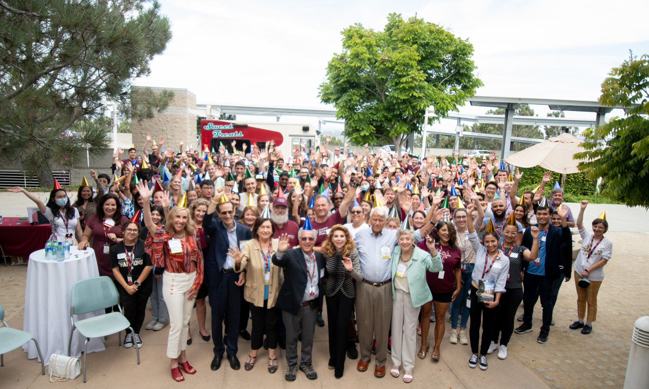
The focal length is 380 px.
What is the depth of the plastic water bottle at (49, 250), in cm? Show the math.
Edges: (49, 238), (48, 259)
Actual size ~ 24.2 cm
Size in pixels = sqrt((49 - 48)**2 + (259 - 238)**2) = 21 px
Distance = focal length * actual size / size in pixels = 380 * 24.2 / 21 = 437.9 cm
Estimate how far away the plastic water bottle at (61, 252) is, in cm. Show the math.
Edges: (60, 242), (60, 261)
Actual size ~ 21.9 cm
Size in pixels = 261 - 242 = 19 px
Distance = focal length * actual size / size in pixels = 380 * 21.9 / 19 = 438.0 cm
